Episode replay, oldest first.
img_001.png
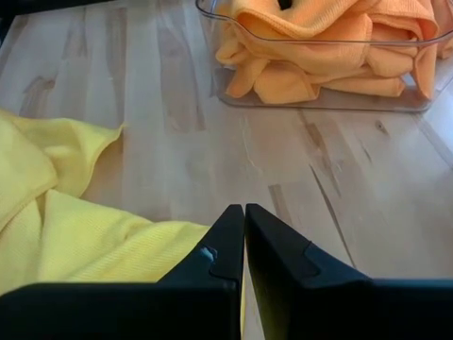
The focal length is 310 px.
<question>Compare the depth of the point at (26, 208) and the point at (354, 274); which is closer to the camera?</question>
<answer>The point at (354, 274)</answer>
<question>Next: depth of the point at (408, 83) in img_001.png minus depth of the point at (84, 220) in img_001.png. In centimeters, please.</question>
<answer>8.7 centimeters</answer>
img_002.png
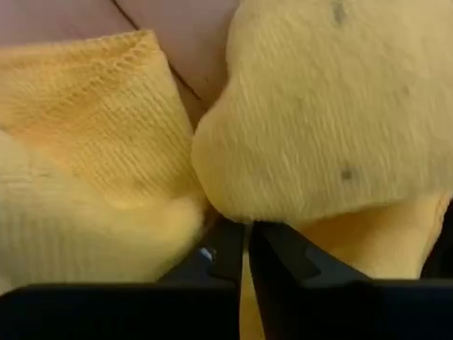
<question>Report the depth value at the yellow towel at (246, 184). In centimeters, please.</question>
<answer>8.9 centimeters</answer>
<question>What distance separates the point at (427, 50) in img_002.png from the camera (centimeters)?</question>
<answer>8.0 centimeters</answer>
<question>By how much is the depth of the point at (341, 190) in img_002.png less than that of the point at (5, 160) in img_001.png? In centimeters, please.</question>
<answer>16.8 centimeters</answer>
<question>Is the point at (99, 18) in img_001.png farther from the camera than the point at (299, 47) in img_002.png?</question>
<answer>Yes</answer>
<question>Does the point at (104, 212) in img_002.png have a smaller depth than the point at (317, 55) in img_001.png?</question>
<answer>Yes</answer>
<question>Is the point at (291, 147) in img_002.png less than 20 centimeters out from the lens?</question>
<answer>Yes</answer>
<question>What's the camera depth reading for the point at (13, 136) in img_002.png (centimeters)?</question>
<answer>9.0 centimeters</answer>
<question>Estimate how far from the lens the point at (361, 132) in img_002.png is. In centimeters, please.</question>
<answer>8.3 centimeters</answer>
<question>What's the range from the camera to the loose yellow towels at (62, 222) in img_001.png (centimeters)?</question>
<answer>23.5 centimeters</answer>
